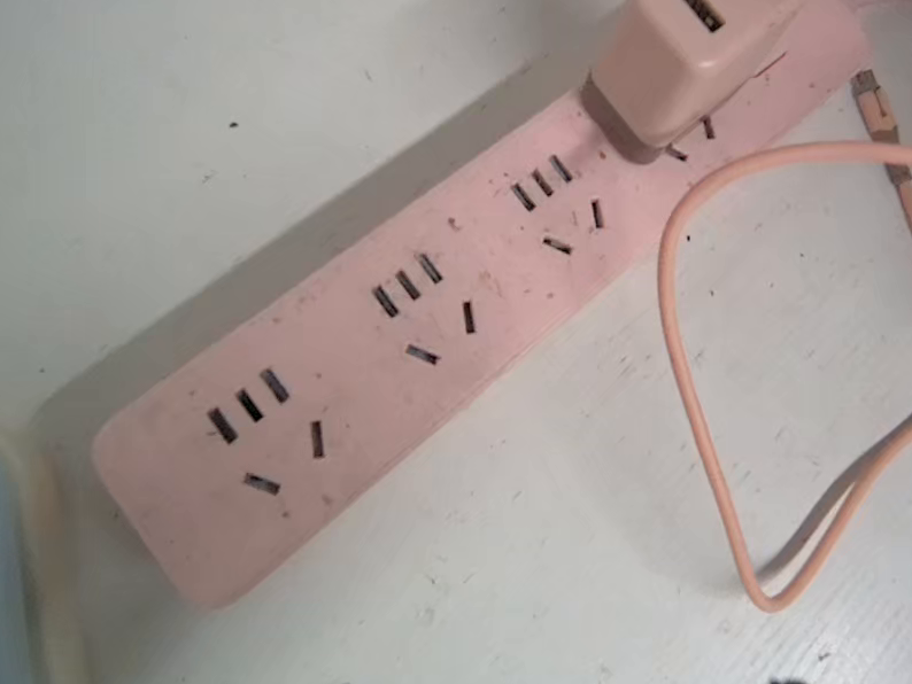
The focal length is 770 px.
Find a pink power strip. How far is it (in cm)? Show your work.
Position in the image: (284, 420)
Edges: (428, 192), (543, 335)
Span in pixels = sqrt((543 - 428)^2 + (335 - 192)^2) = 184 px
Real span: about 4.3 cm
Distance = focal length * real span / span in pixels = 770 * 4.3 / 184 = 18.0 cm
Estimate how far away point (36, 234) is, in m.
0.189
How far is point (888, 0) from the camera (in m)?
0.278
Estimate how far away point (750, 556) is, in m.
0.213
